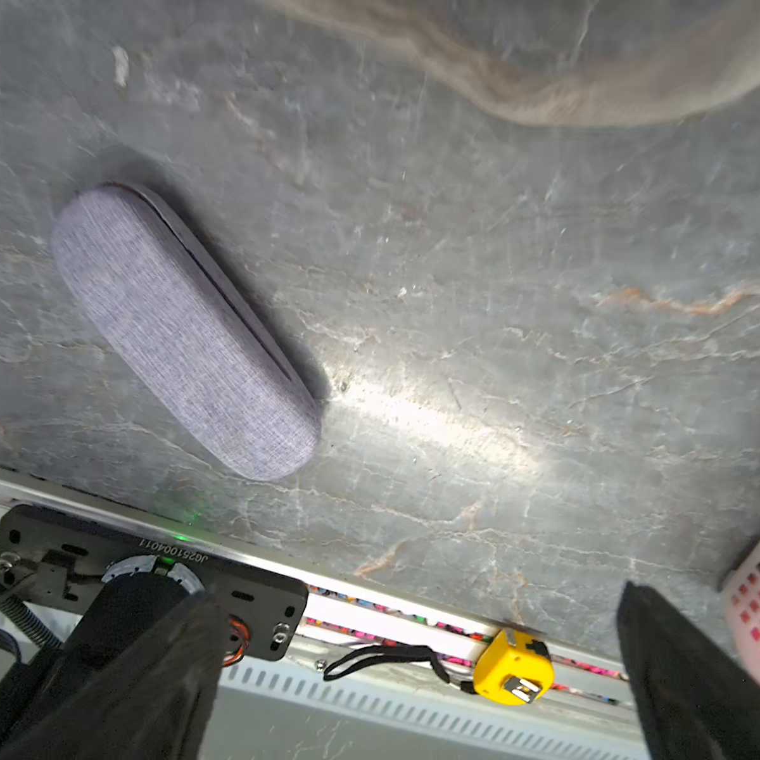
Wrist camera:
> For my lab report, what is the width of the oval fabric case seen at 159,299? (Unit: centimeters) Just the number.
6.5
